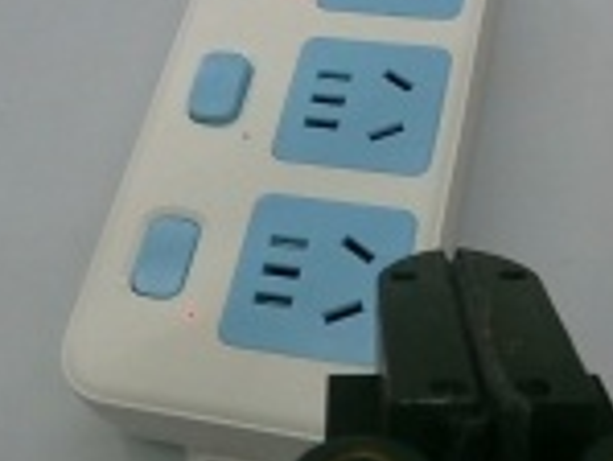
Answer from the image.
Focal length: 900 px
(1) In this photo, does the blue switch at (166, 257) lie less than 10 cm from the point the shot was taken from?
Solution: no
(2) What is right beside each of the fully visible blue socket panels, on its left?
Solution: A blue switch
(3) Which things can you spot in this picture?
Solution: A power strip and a dark gripper
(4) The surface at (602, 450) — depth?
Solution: Close to 7.2 cm.
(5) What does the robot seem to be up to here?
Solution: The gripper seems to be reaching toward a power strip, perhaps to press a switch or work with a socket.
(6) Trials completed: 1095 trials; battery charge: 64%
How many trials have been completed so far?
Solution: So far, 1095 trials have been completed.
